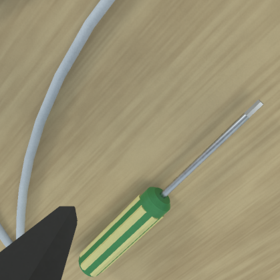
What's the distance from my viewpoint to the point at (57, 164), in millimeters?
It's about 192mm away.
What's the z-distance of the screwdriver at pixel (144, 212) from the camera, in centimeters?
17.9cm, roughly.
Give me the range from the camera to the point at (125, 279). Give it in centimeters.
23.2cm from the camera.
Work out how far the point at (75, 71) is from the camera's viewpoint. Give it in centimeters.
Roughly 16.5cm.
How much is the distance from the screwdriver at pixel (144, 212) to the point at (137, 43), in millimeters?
I get 94mm.
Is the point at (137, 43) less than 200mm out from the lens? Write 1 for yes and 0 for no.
1
